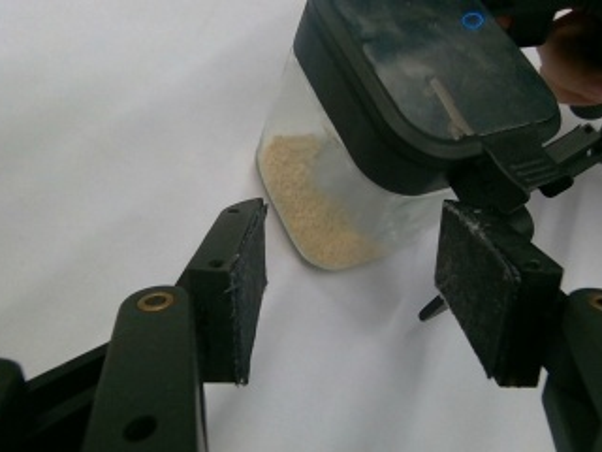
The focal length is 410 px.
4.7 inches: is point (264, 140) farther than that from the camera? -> Yep
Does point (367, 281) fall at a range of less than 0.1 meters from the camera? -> Nope
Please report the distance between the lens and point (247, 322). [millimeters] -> Roughly 87 millimeters
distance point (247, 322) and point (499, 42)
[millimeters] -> Roughly 124 millimeters
